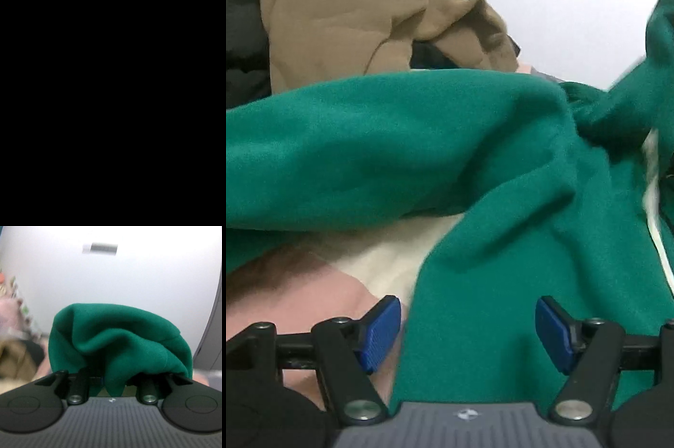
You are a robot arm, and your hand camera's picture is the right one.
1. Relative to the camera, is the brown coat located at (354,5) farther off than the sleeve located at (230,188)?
yes
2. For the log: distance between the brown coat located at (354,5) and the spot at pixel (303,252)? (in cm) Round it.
27
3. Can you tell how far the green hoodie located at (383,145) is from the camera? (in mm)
183
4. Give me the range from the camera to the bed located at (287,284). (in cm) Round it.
19
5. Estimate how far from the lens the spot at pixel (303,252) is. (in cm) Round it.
20
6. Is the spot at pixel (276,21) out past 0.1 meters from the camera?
yes
